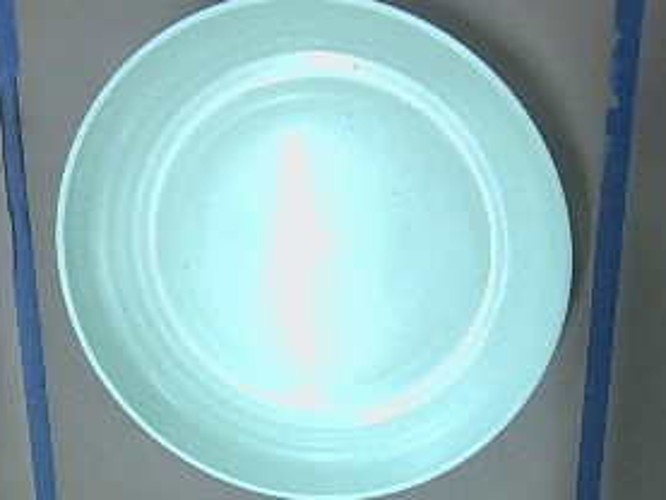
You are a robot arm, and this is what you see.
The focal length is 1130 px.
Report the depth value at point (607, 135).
0.421 metres from the camera.
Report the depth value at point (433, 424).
0.442 metres from the camera.
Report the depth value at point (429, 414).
0.443 metres from the camera.
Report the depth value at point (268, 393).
0.457 metres from the camera.
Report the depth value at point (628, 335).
0.437 metres from the camera.
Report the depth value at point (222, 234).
0.447 metres from the camera.
